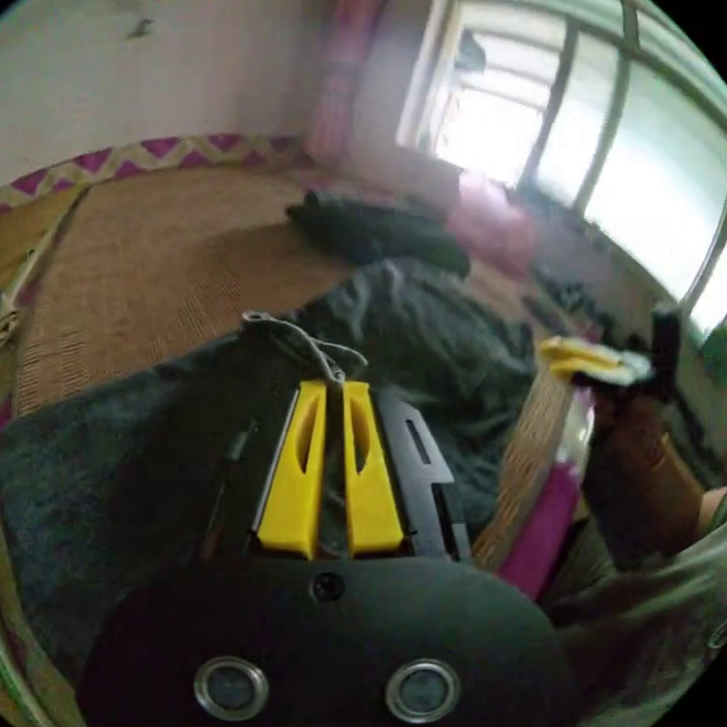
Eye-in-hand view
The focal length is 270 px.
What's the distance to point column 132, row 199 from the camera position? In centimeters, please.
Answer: about 64.0 cm
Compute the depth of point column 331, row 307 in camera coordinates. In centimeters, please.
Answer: about 36.3 cm
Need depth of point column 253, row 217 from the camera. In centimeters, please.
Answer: about 66.3 cm
